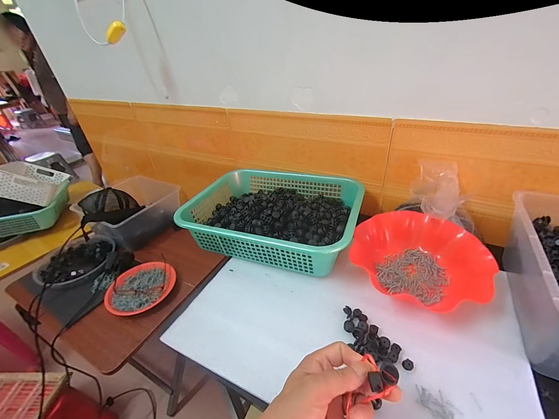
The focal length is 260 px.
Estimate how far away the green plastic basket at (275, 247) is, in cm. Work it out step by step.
Opposite edges: (182, 205), (350, 243)
Actual span ≈ 41.7 cm
Span in the image = √((350 - 182)² + (243 - 205)²) = 172 px
Depth = focal length × actual span / span in the image = 260 × 41.7 / 172 = 63.0 cm
